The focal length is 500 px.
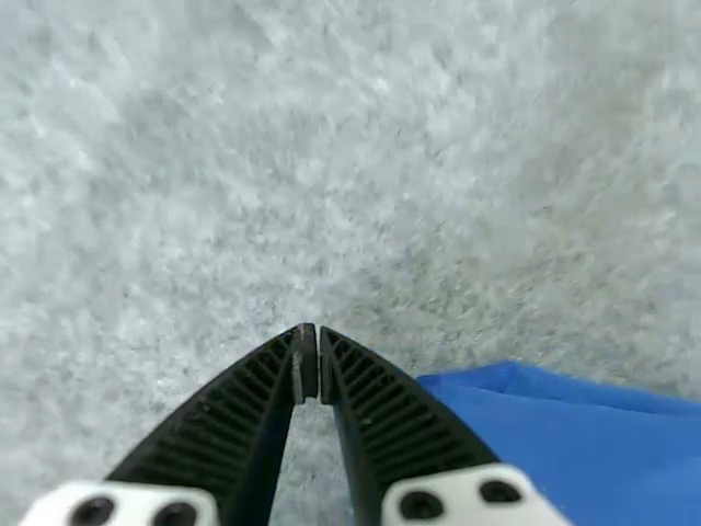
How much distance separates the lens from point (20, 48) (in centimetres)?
12.7

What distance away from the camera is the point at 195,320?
0.14 metres

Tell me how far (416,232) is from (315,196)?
1.23 inches

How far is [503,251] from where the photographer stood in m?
0.15

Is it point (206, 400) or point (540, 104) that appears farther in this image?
point (540, 104)

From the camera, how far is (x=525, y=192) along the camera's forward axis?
0.15 metres

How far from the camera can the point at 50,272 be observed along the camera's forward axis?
136 millimetres

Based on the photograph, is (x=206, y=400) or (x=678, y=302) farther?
(x=678, y=302)

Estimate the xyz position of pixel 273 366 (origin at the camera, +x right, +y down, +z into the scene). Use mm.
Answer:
(-15, 25, 113)

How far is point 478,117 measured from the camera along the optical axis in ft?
0.46

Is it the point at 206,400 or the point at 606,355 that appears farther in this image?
the point at 606,355

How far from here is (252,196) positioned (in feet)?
0.46

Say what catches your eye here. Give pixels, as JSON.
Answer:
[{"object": "blue shirt", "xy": [548, 429]}]

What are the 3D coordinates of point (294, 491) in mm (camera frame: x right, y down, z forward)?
(-14, 72, 153)

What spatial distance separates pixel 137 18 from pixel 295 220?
66 millimetres

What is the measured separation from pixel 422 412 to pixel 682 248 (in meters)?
0.11

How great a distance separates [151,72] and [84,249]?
0.05 metres

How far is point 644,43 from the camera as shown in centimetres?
14.2
